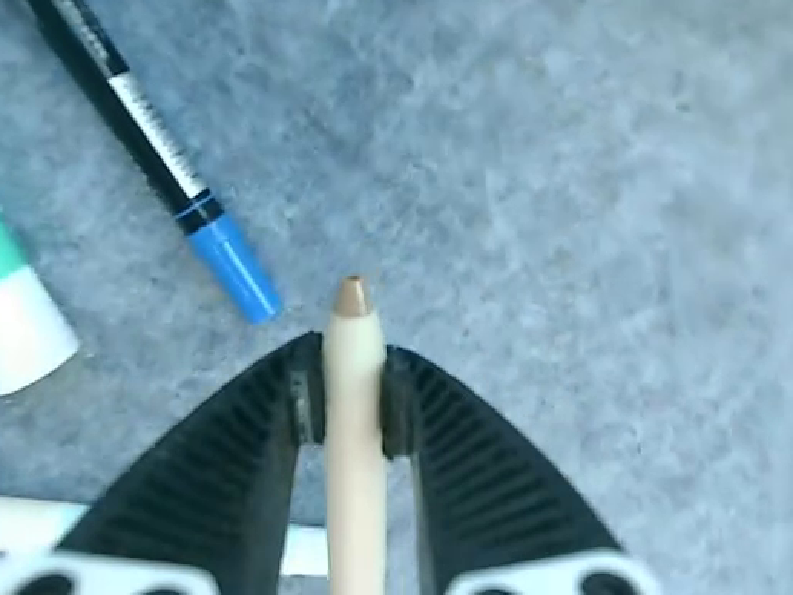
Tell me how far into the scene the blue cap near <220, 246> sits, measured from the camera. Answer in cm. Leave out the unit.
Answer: 14.8
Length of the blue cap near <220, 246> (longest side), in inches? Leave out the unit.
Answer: 1.0
